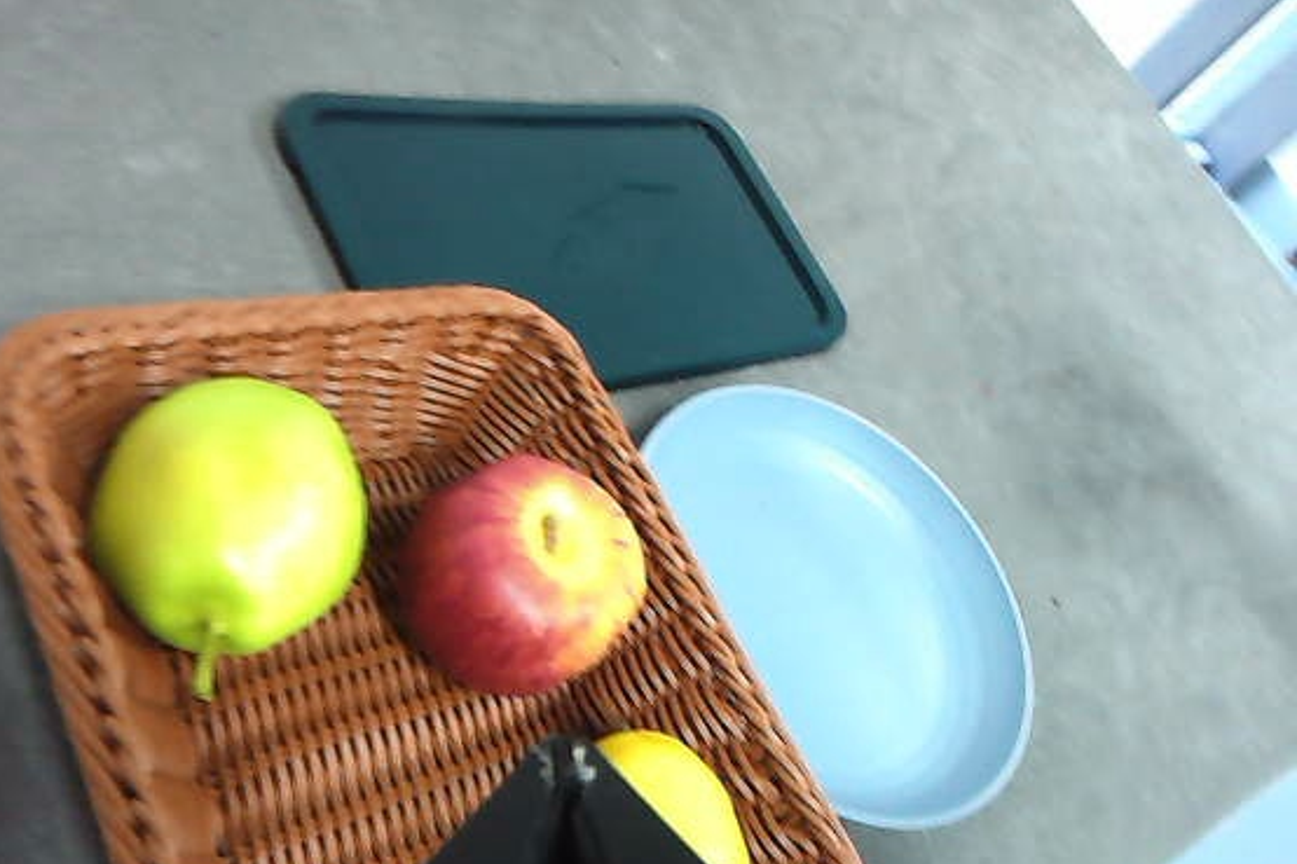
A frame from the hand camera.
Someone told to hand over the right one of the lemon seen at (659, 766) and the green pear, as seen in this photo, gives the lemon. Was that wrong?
no
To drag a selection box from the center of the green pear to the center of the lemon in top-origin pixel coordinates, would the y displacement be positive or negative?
positive
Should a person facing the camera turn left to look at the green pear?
no
